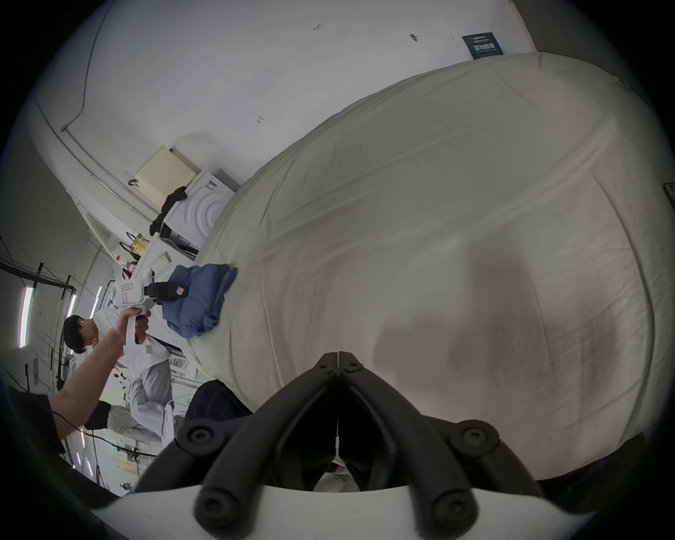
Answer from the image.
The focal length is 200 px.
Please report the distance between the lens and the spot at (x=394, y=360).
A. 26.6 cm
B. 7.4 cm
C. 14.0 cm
C
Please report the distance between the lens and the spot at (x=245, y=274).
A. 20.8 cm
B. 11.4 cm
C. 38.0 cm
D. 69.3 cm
C
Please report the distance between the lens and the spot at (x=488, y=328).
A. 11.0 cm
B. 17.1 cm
A
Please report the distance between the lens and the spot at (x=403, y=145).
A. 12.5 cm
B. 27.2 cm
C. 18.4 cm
B
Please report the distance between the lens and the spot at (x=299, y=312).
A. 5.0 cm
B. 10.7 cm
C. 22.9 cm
C
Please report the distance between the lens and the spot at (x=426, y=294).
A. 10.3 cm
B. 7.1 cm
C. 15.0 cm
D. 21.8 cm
C
